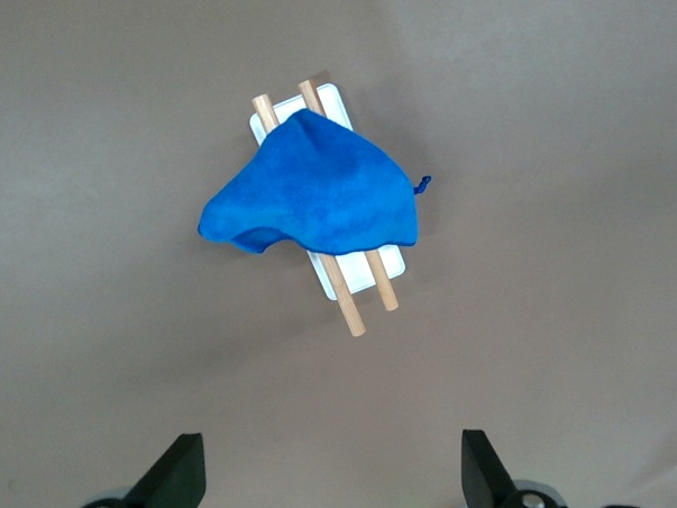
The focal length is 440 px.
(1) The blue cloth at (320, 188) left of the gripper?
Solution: yes
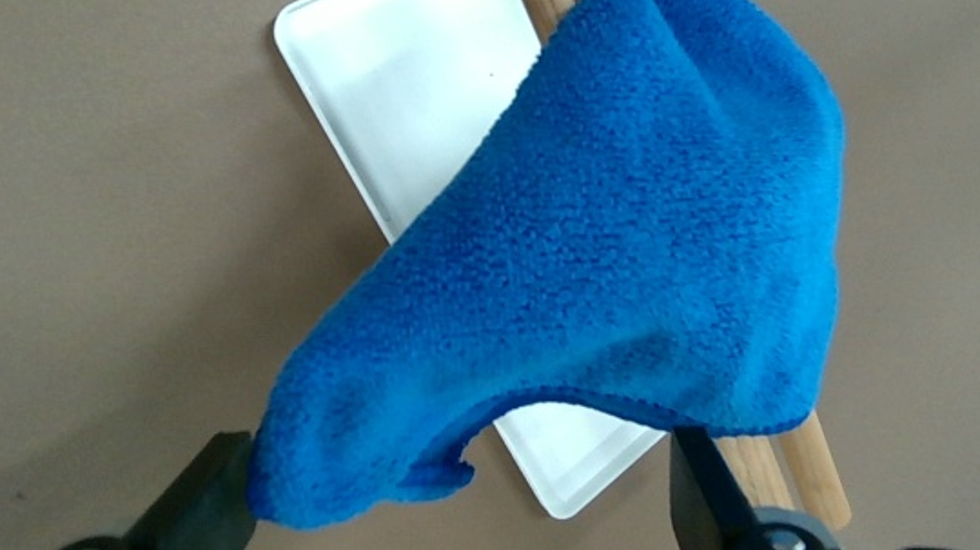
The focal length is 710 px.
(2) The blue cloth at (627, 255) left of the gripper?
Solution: no
